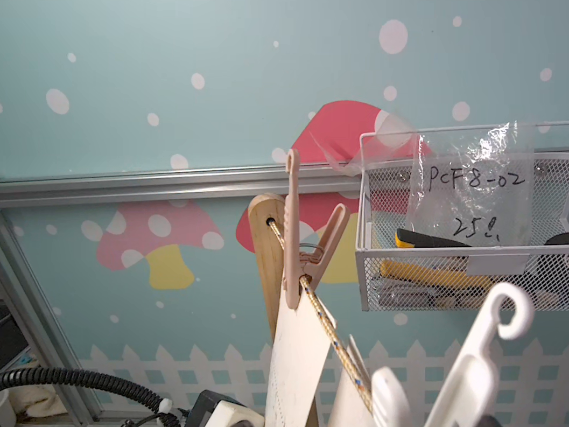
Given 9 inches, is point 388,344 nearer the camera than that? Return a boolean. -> False
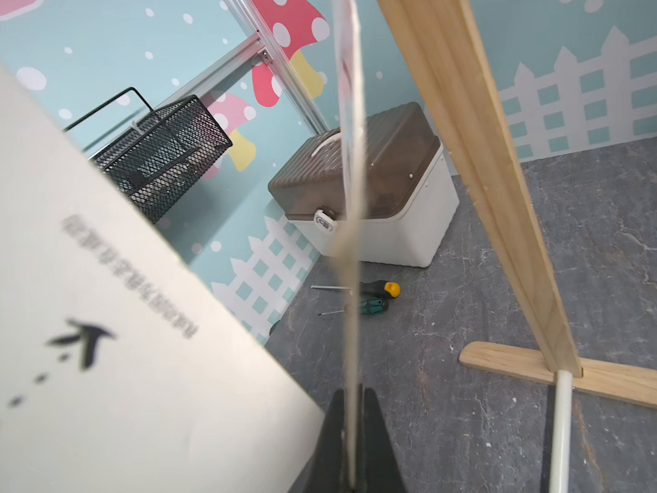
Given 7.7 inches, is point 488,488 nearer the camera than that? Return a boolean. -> False
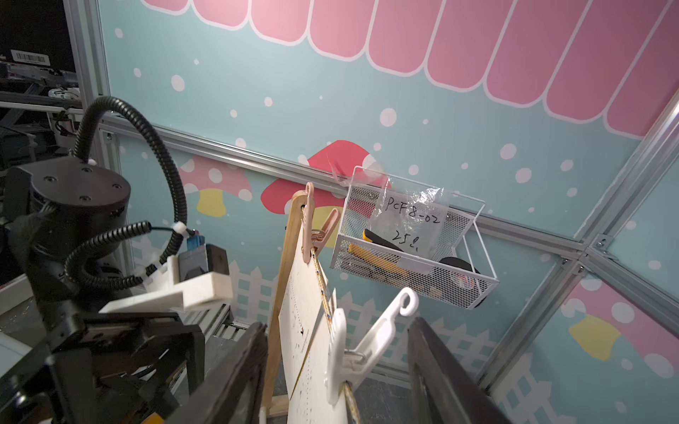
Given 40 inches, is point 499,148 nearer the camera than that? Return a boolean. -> True
